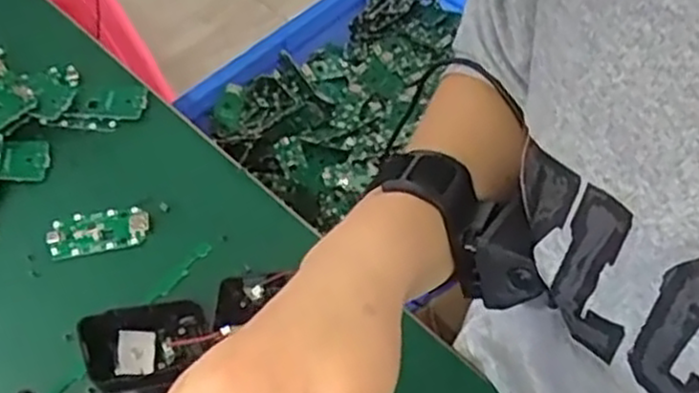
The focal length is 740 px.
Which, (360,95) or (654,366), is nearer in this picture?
(654,366)

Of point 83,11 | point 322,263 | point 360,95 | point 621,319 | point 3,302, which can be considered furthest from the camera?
point 83,11

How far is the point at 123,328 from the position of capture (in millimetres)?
419

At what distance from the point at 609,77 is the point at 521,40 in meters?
0.11

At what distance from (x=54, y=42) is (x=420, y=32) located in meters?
0.54

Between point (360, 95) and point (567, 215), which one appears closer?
point (567, 215)

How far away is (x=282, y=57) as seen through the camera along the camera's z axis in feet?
3.08

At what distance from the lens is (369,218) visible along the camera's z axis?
324 millimetres

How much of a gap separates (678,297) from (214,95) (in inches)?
29.15

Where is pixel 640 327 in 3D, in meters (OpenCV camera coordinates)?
(0.107, 0.048, 0.269)

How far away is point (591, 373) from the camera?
13.87 inches

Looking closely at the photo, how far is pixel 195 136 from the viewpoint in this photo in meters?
0.54

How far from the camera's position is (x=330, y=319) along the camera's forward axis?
257 millimetres

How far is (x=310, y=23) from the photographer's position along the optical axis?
3.228 ft

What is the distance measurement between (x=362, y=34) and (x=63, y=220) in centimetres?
61.5

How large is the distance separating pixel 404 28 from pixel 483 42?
639 mm

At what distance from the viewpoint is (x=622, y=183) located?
0.25 metres

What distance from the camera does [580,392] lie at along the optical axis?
36.4 cm

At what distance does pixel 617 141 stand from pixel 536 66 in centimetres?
6.5

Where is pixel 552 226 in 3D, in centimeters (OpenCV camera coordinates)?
(7.8, 1.2, 28.6)

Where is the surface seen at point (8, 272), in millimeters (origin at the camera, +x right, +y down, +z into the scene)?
(-217, 48, 475)

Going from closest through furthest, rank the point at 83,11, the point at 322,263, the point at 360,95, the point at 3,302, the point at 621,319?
the point at 621,319 → the point at 322,263 → the point at 3,302 → the point at 360,95 → the point at 83,11

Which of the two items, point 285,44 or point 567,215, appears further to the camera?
point 285,44
